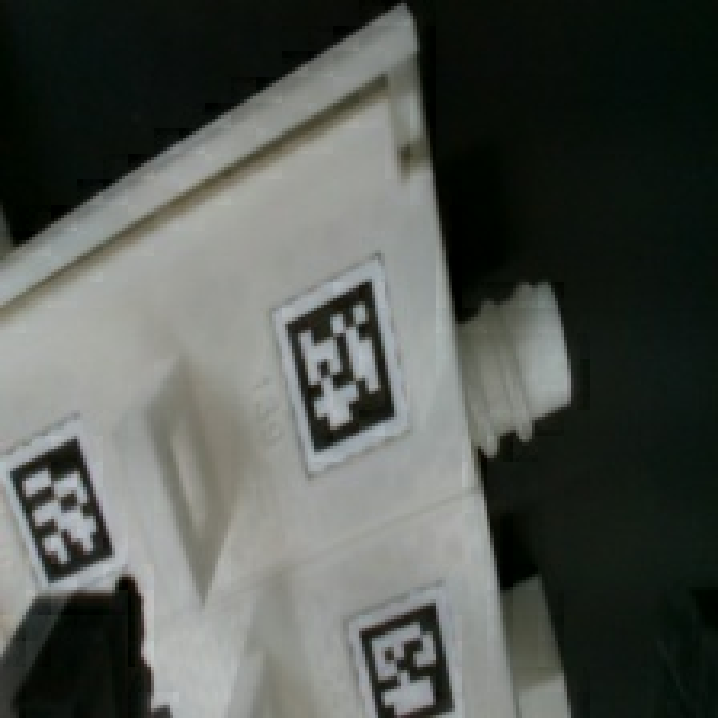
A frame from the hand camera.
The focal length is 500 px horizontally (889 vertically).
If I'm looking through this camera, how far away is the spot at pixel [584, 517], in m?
0.18

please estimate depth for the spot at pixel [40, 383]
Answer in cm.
12

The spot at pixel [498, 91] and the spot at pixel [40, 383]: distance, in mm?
130

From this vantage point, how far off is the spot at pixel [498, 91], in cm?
15

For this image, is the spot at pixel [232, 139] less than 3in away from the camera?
no

